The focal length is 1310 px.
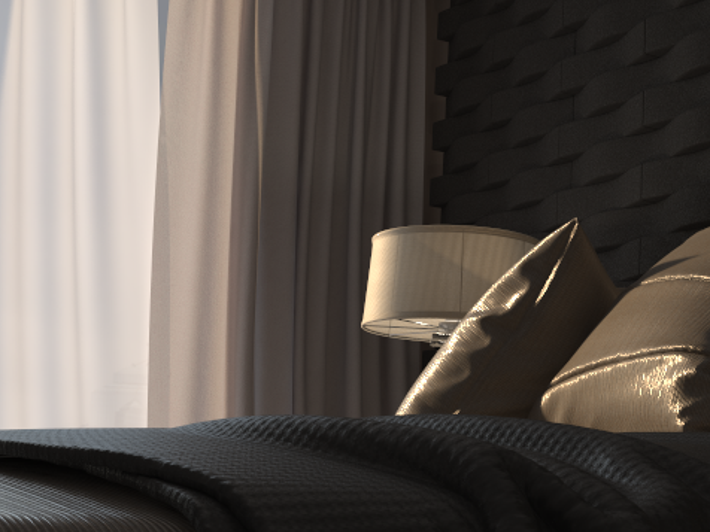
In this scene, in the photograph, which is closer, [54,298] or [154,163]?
[54,298]

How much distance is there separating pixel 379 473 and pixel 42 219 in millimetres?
3398

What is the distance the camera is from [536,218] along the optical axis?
3.94m

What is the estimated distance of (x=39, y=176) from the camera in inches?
154

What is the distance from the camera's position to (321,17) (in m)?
4.48

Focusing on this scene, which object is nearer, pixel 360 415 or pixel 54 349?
pixel 54 349

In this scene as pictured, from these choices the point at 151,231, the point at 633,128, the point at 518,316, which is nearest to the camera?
the point at 518,316

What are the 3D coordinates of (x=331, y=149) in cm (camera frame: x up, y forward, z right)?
(39, 444, -7)

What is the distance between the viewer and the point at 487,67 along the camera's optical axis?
14.0 ft

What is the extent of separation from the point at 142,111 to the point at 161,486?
3.64 meters

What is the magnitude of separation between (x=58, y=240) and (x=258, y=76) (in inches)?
34.1

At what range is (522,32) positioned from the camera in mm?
4140

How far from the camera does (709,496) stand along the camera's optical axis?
27.2 inches

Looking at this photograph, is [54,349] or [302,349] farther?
[302,349]

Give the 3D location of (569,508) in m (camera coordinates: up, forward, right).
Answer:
(-0.11, 0.60, 0.10)

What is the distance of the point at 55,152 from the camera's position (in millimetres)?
3926

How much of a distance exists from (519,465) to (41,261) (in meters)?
3.42

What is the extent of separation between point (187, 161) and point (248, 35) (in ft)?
1.61

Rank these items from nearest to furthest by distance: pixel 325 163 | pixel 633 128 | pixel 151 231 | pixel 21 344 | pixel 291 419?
pixel 291 419
pixel 633 128
pixel 21 344
pixel 151 231
pixel 325 163

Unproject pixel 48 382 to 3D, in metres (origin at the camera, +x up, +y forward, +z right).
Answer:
(-0.34, 3.85, -0.89)

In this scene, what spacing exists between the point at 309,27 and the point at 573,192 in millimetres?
1240

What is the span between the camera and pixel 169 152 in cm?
412

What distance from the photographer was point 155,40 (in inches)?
164
